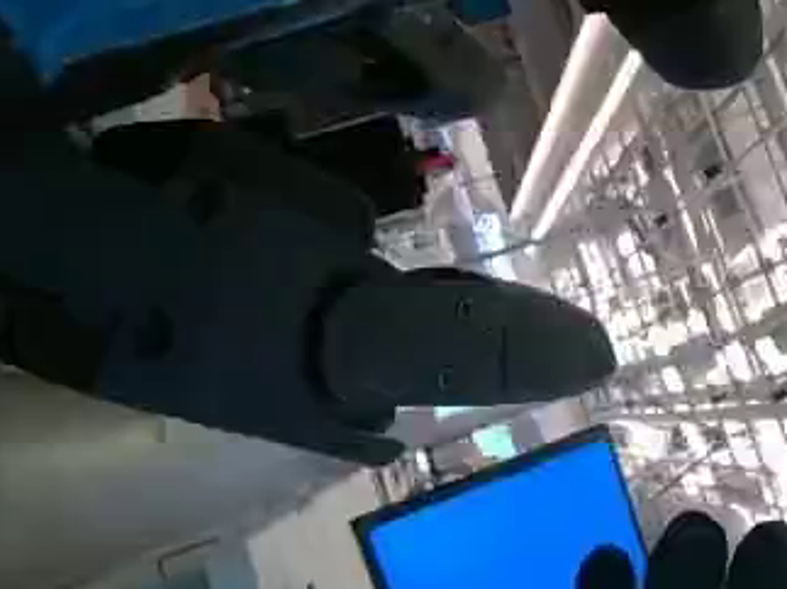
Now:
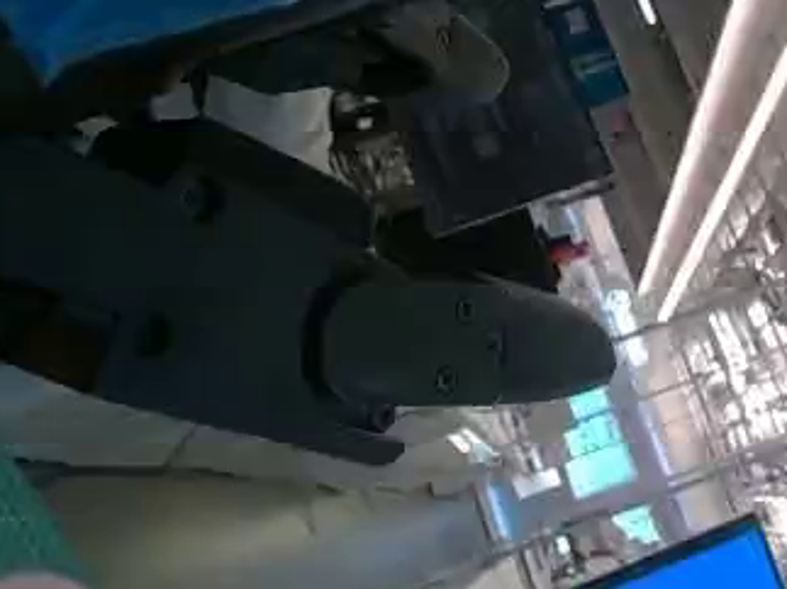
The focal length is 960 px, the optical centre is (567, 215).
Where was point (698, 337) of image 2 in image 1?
[566, 263]
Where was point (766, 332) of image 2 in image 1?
[632, 261]
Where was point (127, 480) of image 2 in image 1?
out of view
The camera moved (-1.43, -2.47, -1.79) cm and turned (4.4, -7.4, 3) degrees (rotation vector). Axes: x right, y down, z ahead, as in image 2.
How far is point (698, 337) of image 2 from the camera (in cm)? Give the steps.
In image 1: (566, 263)
Lens distortion: small
Corrected for the turn = (566, 263) rotated by (-4.4, 7.4, -3) degrees = (696, 335)
Shift in x = 696 - 698 = -2 px, too small to triangulate
Estimated depth ≈ 546.0 cm
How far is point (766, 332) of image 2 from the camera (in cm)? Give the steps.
In image 1: (632, 261)
Lens distortion: small
Corrected for the turn = (632, 261) rotated by (-4.4, 7.4, -3) degrees = (764, 330)
Shift in x = 764 - 766 = -2 px, too small to triangulate
Estimated depth ≈ 554.0 cm
